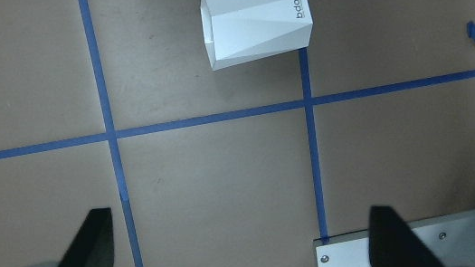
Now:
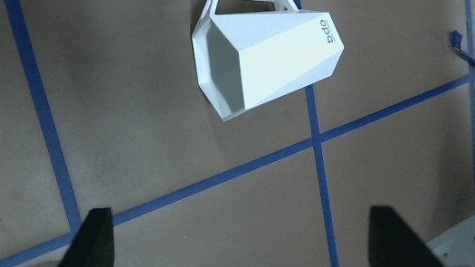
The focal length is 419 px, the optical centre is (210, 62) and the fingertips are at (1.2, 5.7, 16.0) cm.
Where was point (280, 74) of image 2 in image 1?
[249, 38]
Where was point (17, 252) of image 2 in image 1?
[72, 138]
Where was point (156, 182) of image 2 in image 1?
[168, 110]
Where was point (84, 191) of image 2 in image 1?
[117, 106]
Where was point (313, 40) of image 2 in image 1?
[283, 14]
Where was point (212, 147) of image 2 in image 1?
[212, 92]
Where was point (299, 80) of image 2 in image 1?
[267, 46]
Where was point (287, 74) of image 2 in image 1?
[253, 39]
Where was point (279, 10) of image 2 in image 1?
out of view
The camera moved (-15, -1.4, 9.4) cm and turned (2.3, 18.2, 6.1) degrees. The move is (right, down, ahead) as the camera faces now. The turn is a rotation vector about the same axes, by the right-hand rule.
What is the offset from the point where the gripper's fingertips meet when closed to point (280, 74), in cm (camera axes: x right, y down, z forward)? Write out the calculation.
Match in image 1: (249, 38)
Lens distortion: small
Without the rotation = (249, 38) rotated by (-2.3, -18.2, -6.1) degrees = (112, 58)
Parallax in x = 112 - 280 = -168 px
Pixels from centre = 112 - 210 = -98 px
Depth = (focal length * move right - pixels from centre * move ahead) / parallax = (419 * (-15) - (-98) * 9.4) / (-168) = (-6285 - (-921.2)) / (-168) = -5363.8 / (-168) = 31.9 cm
Right of the camera = (x - centre x) * depth / focal length = (280 - 210) * 31.9 / 419 = 5.3 cm
Down from the camera = (y - centre y) * depth / focal length = (74 - 62) * 31.9 / 419 = 0.9 cm
From the fingertips = (right, down, depth) - fingertips = (5.3, 0.9, 31.9) - (1.2, 5.7, 16.0) = (4.1, -4.8, 15.9) cm
Between the fingers? no
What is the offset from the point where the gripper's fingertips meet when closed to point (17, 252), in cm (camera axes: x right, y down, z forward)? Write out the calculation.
Match in image 1: (72, 138)
Lens distortion: small
Without the rotation = (72, 138) rotated by (-2.3, -18.2, -6.1) degrees = (-89, 196)
Parallax in x = -89 - 17 = -106 px
Pixels from centre = -89 - 210 = -299 px
Depth = (focal length * move right - pixels from centre * move ahead) / parallax = (419 * (-15) - (-299) * 9.4) / (-106) = (-6285 - (-2810.6)) / (-106) = -3474.4 / (-106) = 32.8 cm
Right of the camera = (x - centre x) * depth / focal length = (17 - 210) * 32.8 / 419 = -15.1 cm
Down from the camera = (y - centre y) * depth / focal length = (252 - 62) * 32.8 / 419 = 14.9 cm
From the fingertips = (right, down, depth) - fingertips = (-15.1, 14.9, 32.8) - (1.2, 5.7, 16.0) = (-16.3, 9.2, 16.8) cm
Between the fingers? no
